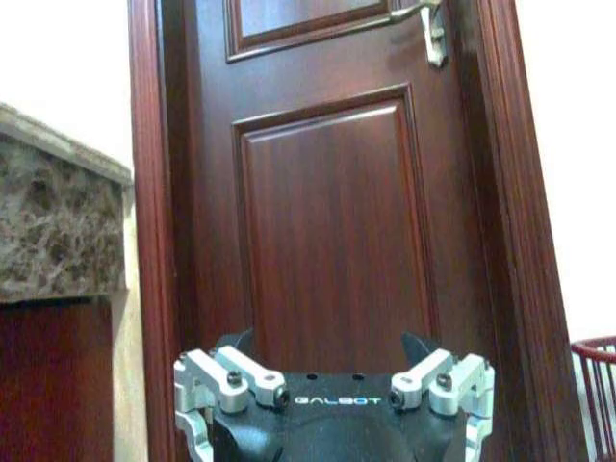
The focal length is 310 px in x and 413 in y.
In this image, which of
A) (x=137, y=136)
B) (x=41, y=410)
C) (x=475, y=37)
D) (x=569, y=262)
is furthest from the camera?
(x=137, y=136)

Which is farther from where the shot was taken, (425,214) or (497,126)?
(425,214)

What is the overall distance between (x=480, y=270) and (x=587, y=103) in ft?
1.06

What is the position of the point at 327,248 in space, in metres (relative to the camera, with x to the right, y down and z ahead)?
(0.038, 0.024, 0.783)

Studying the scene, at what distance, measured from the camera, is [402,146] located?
77.7 centimetres

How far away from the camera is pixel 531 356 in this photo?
59.5cm

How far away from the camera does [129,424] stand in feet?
2.36

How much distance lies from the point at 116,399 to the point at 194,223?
35.3cm

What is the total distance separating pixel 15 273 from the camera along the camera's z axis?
483mm

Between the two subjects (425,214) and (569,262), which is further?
(425,214)

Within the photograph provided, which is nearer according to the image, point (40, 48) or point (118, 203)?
point (40, 48)

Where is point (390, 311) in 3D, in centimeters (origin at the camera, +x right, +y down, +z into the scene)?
(18.6, 13.5, 75.1)

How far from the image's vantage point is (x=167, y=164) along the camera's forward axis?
0.75 m

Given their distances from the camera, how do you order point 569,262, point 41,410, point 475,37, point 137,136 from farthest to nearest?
point 137,136
point 475,37
point 569,262
point 41,410

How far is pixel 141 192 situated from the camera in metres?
0.73

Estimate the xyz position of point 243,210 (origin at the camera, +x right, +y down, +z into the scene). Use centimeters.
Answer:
(-17.7, -5.0, 81.7)

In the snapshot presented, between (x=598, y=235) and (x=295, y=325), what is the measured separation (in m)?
0.64

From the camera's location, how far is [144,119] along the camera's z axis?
0.75 metres

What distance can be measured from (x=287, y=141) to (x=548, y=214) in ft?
1.91

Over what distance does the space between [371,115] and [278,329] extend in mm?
465

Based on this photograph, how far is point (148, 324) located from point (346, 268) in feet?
1.54

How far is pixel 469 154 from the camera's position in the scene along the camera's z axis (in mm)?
742

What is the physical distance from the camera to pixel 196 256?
2.681ft
